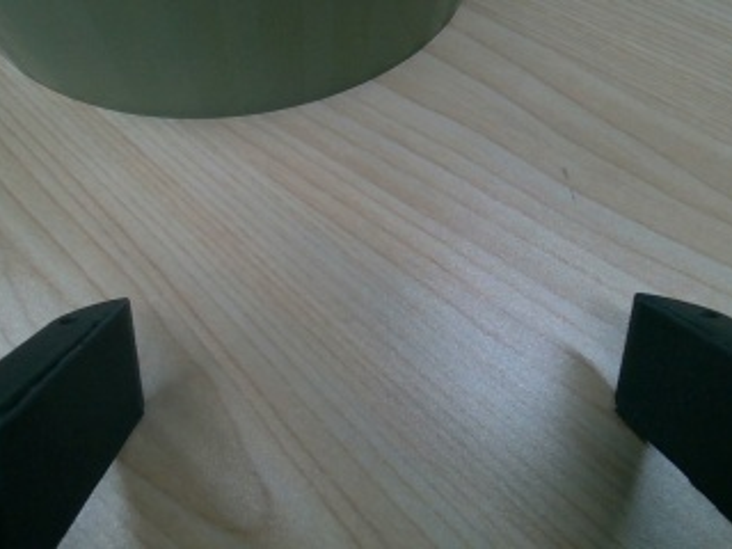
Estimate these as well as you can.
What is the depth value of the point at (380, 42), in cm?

13 cm

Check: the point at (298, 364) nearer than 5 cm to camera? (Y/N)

N

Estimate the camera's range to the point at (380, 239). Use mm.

114 mm

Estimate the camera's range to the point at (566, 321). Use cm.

11 cm

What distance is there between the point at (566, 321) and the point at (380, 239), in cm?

4 cm

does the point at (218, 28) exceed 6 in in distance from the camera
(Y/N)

N

